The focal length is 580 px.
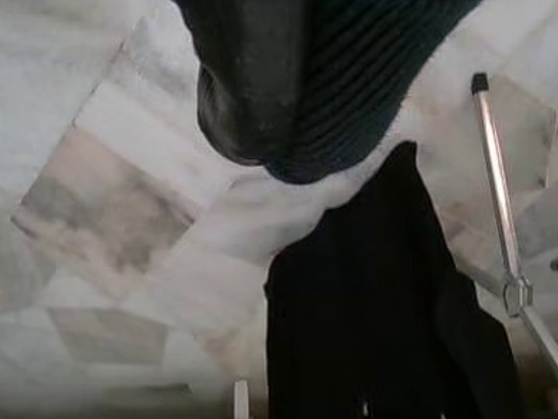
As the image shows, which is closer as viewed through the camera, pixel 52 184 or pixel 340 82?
pixel 340 82

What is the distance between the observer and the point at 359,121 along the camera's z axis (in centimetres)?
6.4

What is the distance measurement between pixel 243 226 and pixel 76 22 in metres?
0.456

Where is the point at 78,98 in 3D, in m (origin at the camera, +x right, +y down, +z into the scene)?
(-0.317, -0.176, 0.907)

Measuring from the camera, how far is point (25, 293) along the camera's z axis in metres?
1.140

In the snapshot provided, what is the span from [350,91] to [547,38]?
915mm

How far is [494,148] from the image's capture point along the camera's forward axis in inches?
34.11

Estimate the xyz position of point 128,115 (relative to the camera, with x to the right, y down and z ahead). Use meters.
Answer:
(-0.241, -0.151, 0.925)

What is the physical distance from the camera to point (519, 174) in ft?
3.234

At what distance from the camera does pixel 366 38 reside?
5.4 centimetres

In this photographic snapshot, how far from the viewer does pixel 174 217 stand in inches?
42.06

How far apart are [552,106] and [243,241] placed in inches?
23.18

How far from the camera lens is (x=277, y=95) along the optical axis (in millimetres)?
60

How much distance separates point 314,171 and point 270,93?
0.075ft

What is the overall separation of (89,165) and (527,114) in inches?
28.59

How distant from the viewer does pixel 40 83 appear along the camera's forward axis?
0.888 meters

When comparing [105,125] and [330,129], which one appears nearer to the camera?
[330,129]

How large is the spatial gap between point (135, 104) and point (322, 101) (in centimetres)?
89.4

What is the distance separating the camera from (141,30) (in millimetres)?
825

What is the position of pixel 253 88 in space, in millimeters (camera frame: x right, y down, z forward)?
(-3, -13, 60)
